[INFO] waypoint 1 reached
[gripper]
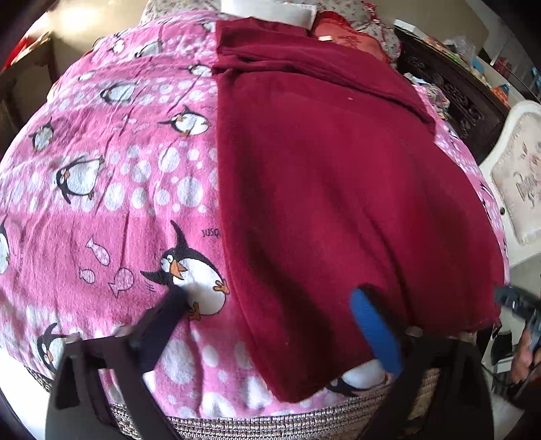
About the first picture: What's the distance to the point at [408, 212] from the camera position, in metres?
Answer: Close to 0.137 m.
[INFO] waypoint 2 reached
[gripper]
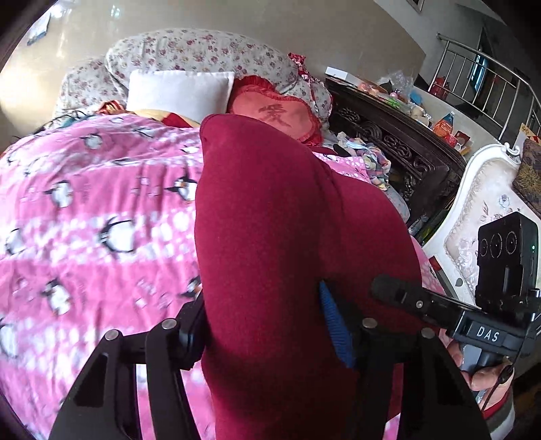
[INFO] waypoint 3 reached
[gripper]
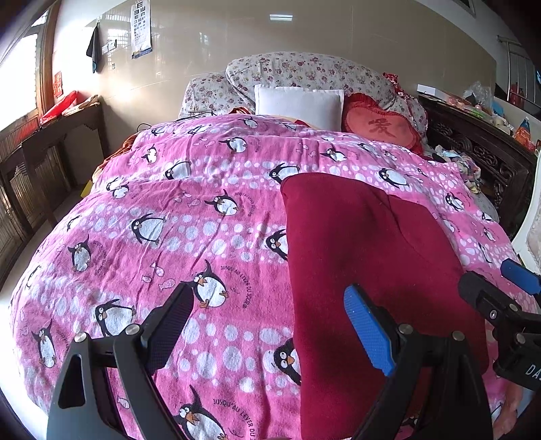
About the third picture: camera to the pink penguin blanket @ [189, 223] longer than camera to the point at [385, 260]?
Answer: yes
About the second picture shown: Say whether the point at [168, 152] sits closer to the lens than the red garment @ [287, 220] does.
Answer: no
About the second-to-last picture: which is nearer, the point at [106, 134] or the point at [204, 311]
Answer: That's the point at [204, 311].
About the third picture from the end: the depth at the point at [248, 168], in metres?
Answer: 0.145 m.
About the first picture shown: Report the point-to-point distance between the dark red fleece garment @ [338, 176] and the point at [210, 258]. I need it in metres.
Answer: Best guess: 0.113 m.
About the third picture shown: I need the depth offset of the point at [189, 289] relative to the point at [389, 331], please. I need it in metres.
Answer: Roughly 0.040 m farther from the camera.
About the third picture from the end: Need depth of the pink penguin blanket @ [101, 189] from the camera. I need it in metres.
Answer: Looks like 0.119 m.
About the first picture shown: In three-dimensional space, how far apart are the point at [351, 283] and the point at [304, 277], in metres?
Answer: approx 0.030 m
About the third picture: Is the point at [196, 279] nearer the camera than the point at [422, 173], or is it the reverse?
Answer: The nearer one is the point at [196, 279].
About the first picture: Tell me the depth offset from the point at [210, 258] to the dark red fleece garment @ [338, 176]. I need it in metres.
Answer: About 0.037 m.
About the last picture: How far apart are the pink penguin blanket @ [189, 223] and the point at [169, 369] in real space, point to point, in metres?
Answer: Looks like 0.186 m.
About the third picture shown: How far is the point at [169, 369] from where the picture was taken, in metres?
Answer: About 0.134 m.
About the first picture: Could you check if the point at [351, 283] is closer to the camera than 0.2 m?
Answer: yes
